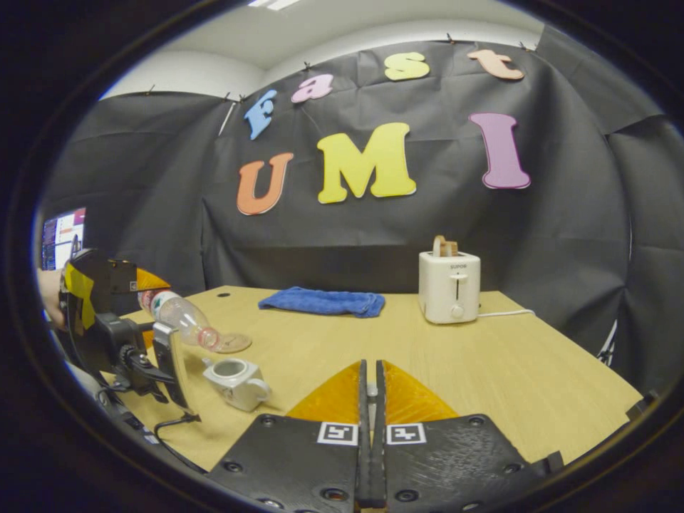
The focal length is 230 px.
the coaster seen at 232,343 z-depth: 40 cm.
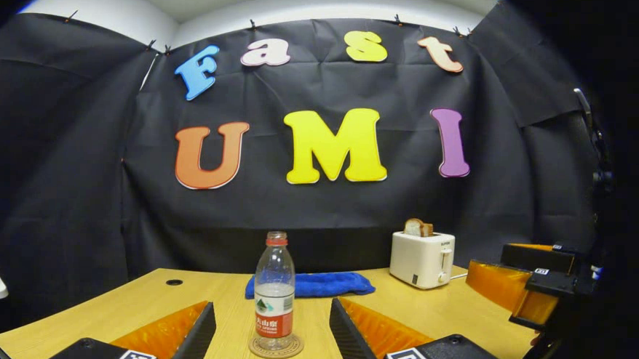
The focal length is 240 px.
the white toaster seen at 421,259 z-depth: 53 cm.
